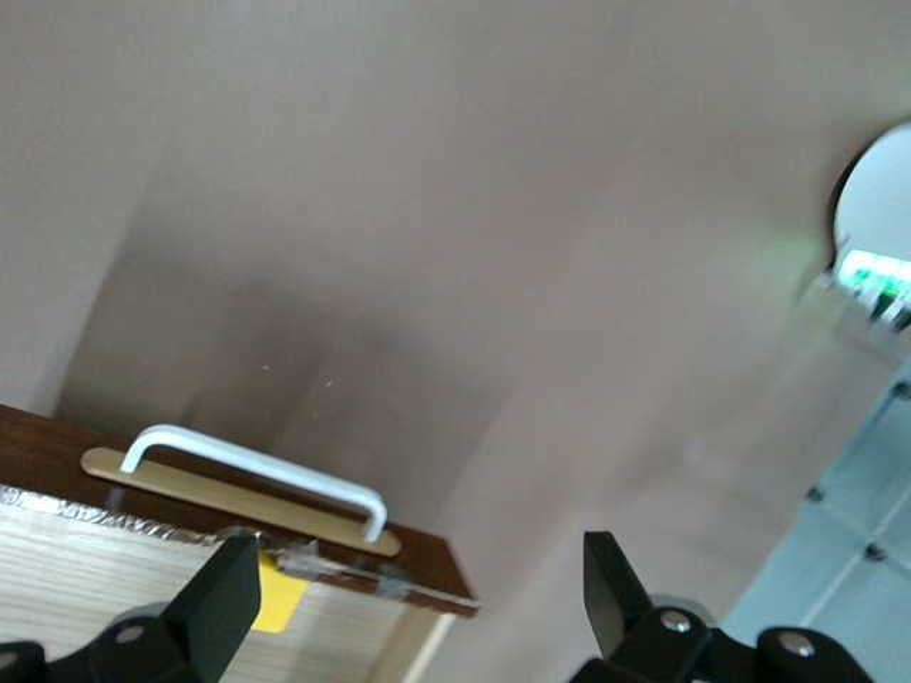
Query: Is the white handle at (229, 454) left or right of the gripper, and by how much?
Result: 0.125 meters to the left
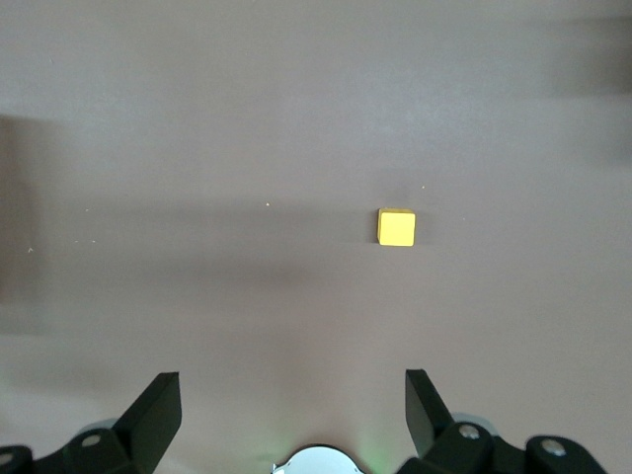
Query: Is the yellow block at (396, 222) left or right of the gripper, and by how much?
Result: 0.130 meters to the right
